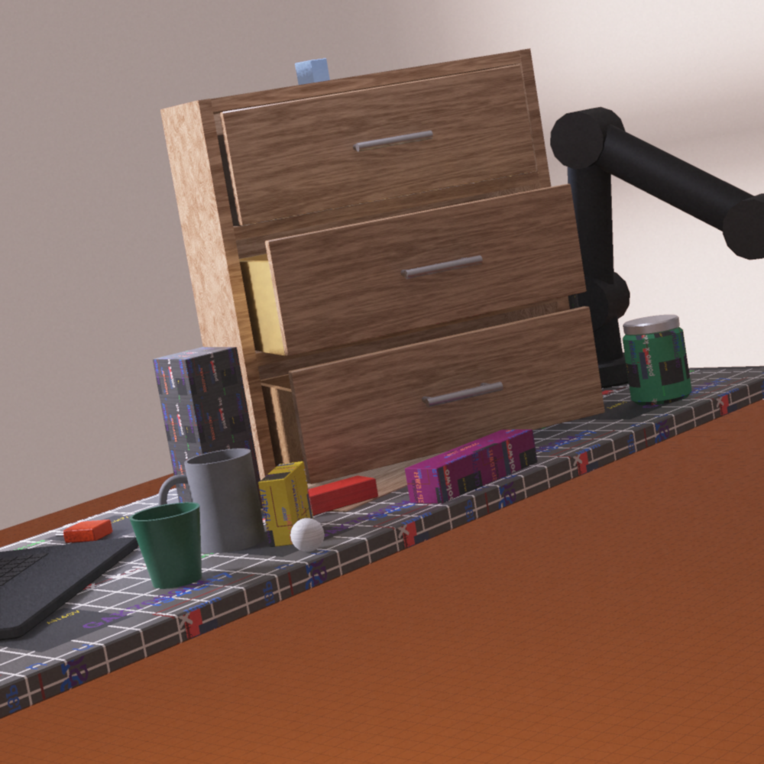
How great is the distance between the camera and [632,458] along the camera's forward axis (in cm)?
653.7

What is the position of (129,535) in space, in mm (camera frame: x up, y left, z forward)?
(-182, 299, 2157)

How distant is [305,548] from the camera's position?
191.2cm

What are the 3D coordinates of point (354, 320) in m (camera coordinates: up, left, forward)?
(0.074, 0.034, 2.194)

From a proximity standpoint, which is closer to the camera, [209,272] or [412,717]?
[209,272]

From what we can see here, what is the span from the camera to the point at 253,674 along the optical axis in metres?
4.68

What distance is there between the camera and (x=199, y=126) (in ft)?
7.28

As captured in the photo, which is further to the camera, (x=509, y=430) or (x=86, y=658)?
(x=509, y=430)

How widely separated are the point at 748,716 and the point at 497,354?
1.80 metres

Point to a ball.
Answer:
(307,535)

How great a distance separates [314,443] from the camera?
218.4 cm

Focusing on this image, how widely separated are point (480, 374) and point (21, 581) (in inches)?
25.00

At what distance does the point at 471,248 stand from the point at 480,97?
0.22 m

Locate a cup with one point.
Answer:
(170, 543)

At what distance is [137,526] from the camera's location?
1.86 m

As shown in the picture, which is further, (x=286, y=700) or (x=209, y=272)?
(x=286, y=700)

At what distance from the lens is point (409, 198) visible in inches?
91.22

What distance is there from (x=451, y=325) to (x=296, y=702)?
2.06 m

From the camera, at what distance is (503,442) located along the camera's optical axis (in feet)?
7.01
